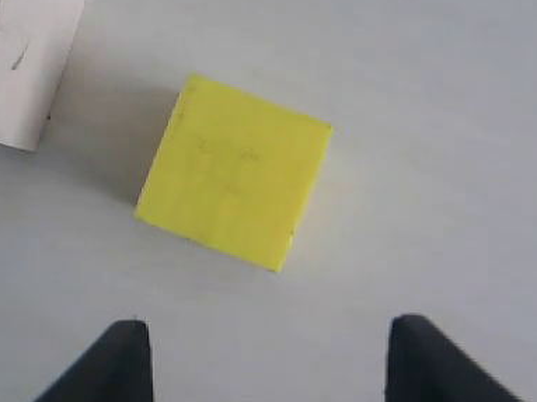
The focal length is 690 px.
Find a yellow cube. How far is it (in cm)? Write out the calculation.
Pixel: (240, 158)
Opposite edges: (161, 144), (307, 200)
Size in the image = sqrt((307 - 161)^2 + (200 - 144)^2) = 156 px
Actual size ≈ 5.9 cm
Distance from the camera = focal length * actual size / size in the image = 690 * 5.9 / 156 = 26.1 cm
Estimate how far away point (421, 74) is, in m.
0.32
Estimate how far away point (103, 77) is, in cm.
32.6
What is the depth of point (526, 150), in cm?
31.7
